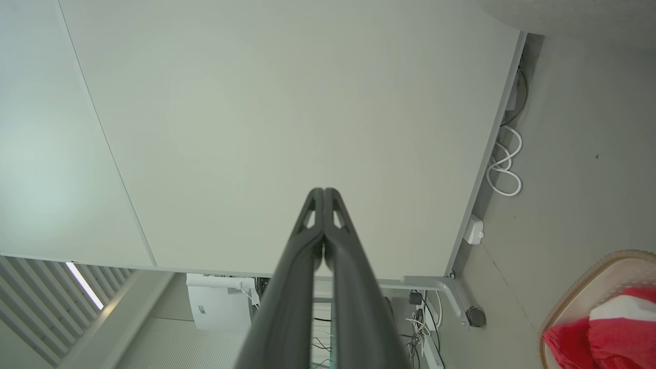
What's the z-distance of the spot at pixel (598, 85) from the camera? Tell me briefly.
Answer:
Looks like 18.2 inches.
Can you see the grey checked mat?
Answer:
Nope.
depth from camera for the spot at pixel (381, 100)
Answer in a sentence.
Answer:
It's roughly 26.1 inches from the lens.
